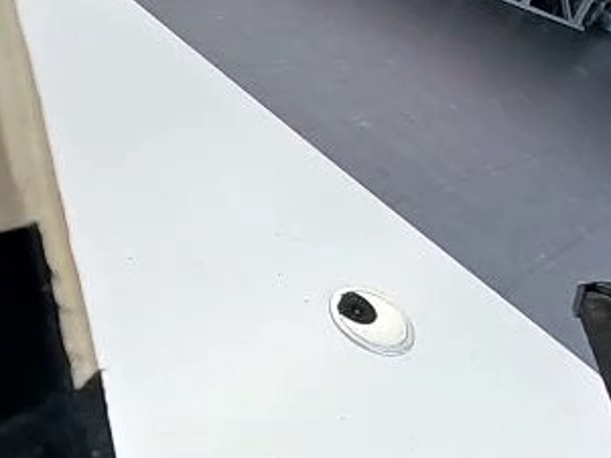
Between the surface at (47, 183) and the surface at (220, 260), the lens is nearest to the surface at (47, 183).
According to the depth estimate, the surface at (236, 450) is 28 cm from the camera.
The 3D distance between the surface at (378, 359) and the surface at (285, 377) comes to 7 cm.
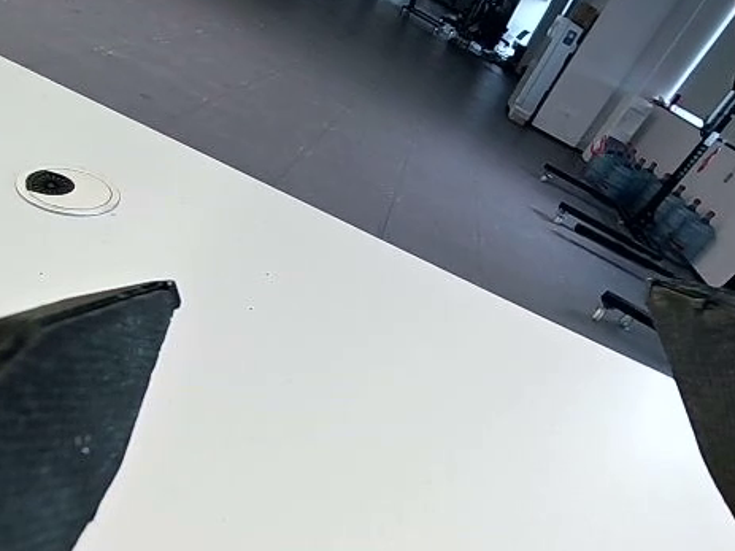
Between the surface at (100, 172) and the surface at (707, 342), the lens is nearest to the surface at (707, 342).
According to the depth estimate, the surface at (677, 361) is 9 cm from the camera.
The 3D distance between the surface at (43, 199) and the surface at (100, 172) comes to 6 cm.
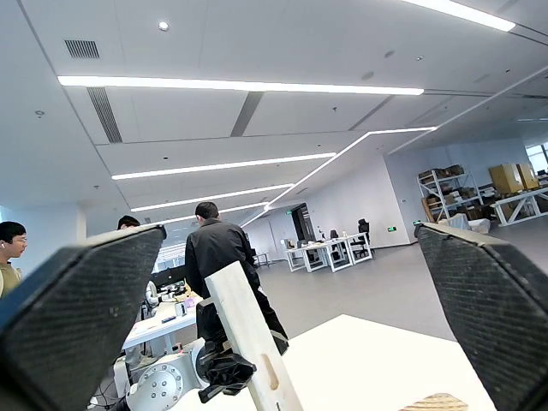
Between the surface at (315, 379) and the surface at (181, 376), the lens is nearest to the surface at (181, 376).
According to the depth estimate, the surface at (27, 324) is 5 cm from the camera.
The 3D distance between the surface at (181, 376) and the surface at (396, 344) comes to 55 cm.
